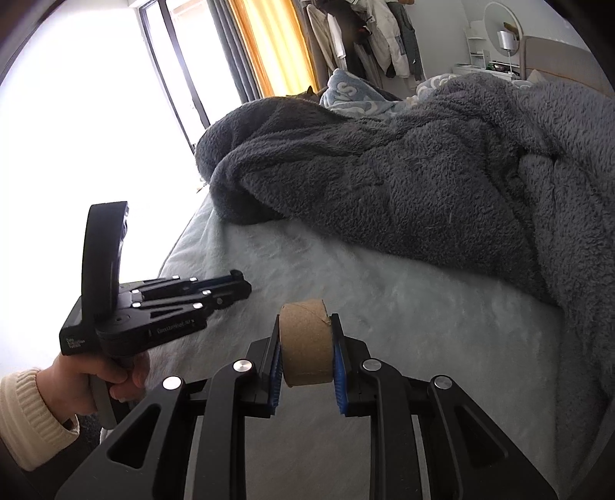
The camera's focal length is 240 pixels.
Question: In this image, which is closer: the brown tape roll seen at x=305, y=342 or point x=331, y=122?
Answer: the brown tape roll seen at x=305, y=342

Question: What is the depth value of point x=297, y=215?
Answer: approx. 0.272 meters

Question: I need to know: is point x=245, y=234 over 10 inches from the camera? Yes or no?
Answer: yes

